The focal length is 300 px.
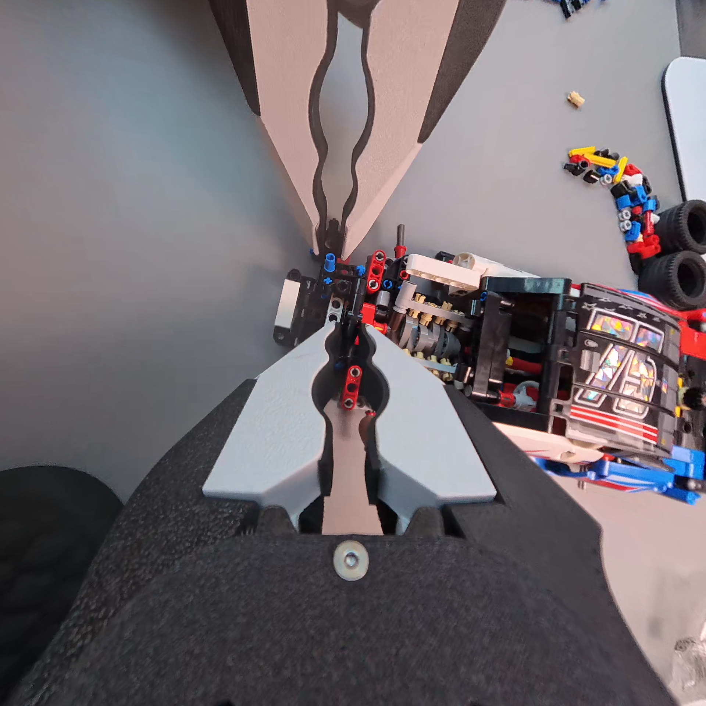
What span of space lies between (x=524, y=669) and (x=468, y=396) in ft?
0.356

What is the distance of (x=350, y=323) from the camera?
5.83 inches

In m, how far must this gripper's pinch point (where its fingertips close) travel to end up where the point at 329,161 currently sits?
0.111

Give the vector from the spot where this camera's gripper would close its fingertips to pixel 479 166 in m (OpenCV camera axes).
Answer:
(0.090, -0.118, 0.058)

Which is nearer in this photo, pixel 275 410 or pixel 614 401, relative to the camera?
pixel 275 410

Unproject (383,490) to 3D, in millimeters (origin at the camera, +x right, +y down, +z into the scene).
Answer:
(8, 34, 74)

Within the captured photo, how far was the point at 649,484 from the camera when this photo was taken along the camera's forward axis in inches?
6.26

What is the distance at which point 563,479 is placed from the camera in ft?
0.692

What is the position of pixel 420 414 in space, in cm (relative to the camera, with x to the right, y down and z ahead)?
(1.9, 1.7, 8.3)

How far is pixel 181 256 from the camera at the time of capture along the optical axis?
0.162 metres

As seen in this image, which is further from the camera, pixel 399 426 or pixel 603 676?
pixel 399 426

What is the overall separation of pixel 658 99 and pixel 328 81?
11.52 inches

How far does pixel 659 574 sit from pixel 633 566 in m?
0.027

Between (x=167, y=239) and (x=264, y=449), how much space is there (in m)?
0.146

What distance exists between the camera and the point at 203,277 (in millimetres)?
164

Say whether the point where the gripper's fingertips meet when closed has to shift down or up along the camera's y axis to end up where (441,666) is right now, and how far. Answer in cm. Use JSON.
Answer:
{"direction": "down", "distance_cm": 5.6}

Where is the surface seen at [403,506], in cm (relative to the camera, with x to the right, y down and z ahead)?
(1.2, 3.7, 7.2)

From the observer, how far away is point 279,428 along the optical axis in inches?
3.10

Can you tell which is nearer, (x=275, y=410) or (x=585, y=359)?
(x=275, y=410)

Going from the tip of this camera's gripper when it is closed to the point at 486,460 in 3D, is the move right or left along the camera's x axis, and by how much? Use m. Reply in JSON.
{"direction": "right", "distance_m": 0.032}

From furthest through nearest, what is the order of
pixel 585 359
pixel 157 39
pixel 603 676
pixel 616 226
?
pixel 616 226 > pixel 157 39 > pixel 585 359 > pixel 603 676

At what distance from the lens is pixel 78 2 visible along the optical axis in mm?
157

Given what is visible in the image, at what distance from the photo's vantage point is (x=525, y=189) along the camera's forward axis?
219 mm

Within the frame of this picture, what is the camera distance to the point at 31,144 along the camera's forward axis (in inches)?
5.86

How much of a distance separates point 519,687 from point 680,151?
403 millimetres

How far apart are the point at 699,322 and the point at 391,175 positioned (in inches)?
8.47

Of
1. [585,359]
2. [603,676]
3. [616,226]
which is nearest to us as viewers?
[603,676]
